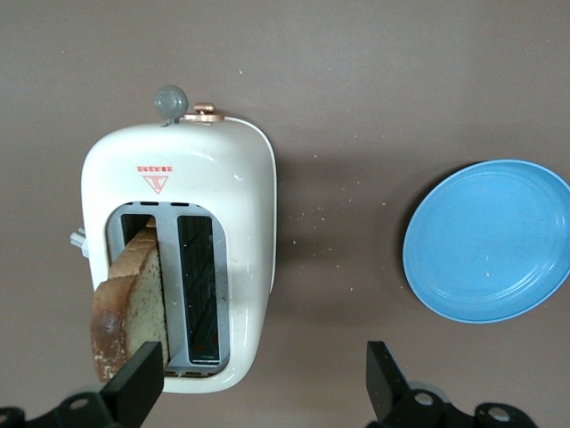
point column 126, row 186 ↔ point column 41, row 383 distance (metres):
0.446
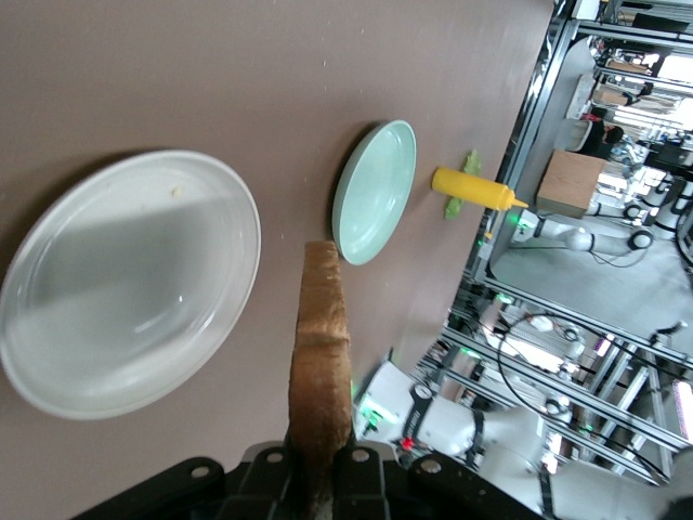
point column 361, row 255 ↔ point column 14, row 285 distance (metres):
0.442
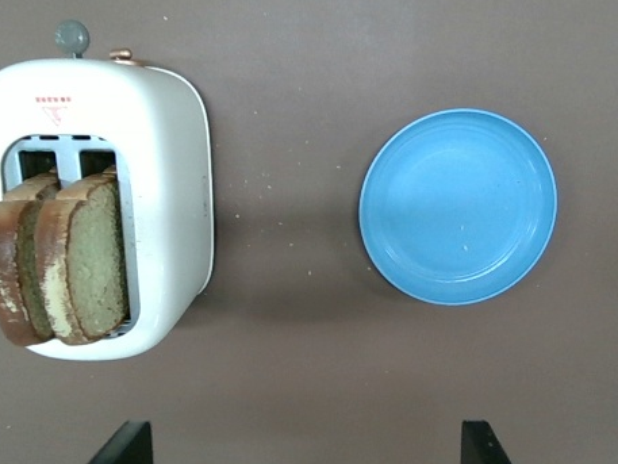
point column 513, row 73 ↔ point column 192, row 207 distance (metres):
0.333
